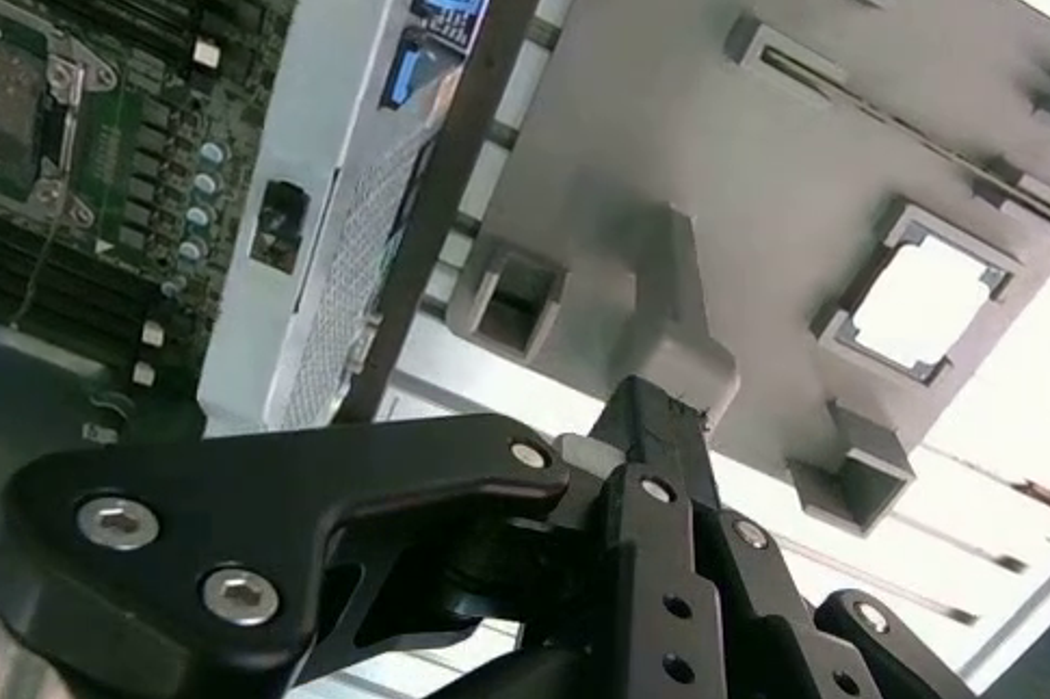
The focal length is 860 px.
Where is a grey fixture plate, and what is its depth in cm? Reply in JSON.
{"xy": [644, 120], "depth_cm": 32.3}
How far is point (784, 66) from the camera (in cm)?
29.2
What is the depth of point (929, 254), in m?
0.331
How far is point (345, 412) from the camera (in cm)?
38.0
